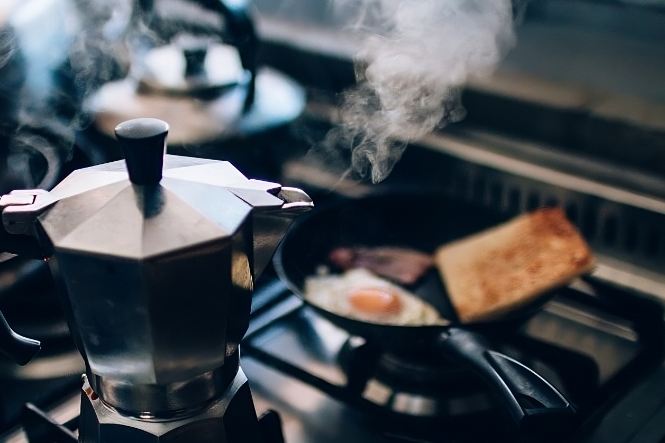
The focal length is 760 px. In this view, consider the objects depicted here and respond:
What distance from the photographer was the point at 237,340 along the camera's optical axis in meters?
0.49

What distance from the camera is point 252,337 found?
2.40 feet

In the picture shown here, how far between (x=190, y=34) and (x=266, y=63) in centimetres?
13

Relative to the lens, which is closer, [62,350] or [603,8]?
[62,350]

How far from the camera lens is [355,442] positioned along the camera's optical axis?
620 mm

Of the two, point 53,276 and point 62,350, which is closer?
point 53,276

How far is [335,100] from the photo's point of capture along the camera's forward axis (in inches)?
42.7

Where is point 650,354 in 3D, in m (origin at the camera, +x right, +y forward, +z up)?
(0.29, 0.69, -0.12)

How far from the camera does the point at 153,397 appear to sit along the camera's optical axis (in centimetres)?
46

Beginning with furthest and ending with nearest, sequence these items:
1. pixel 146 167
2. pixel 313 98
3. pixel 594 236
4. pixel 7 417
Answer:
pixel 313 98 → pixel 594 236 → pixel 7 417 → pixel 146 167

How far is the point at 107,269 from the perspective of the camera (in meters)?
0.42

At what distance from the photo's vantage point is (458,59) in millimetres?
1003

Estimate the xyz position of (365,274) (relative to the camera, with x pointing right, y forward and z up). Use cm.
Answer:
(4, 83, -6)

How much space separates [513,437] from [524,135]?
0.44 meters

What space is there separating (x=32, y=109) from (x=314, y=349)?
567 mm

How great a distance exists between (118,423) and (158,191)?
0.50ft

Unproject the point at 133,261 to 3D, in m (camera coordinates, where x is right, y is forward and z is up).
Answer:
(-0.11, 0.41, -0.02)

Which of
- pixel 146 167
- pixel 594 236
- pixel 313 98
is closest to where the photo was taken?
pixel 146 167

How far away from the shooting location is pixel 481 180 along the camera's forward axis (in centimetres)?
93

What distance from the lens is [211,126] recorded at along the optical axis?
2.61ft

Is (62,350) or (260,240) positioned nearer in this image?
(260,240)

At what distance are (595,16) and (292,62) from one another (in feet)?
1.41

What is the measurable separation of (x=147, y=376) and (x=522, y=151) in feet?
2.00
